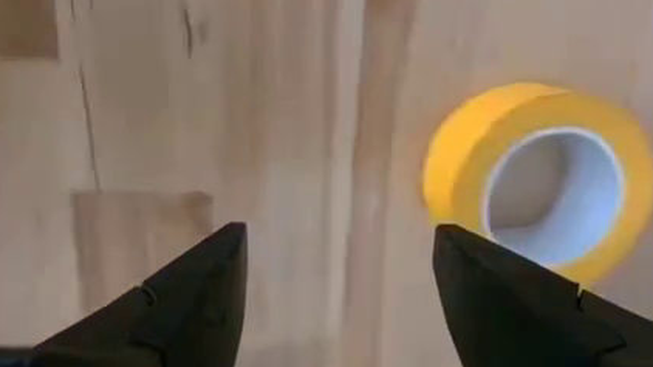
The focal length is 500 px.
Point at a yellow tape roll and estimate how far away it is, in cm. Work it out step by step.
Pixel: (579, 240)
Opposite edges: (439, 126), (648, 217)
Size in the image = √((648 - 439)² + (217 - 126)²) = 228 px
Physical size ≈ 7.4 cm
Distance from the camera = focal length × physical size / size in the image = 500 × 7.4 / 228 = 16.2 cm
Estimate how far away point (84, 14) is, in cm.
14.3
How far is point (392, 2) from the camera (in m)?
0.150
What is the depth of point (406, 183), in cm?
16.7
